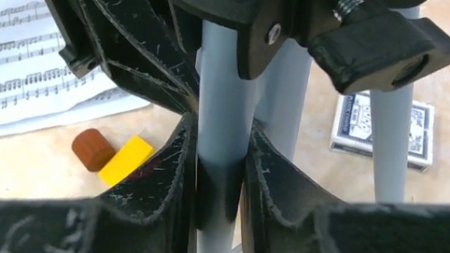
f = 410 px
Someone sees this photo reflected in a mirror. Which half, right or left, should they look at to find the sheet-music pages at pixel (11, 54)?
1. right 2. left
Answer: 1. right
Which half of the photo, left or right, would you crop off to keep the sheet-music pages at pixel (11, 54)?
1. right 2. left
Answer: 1. right
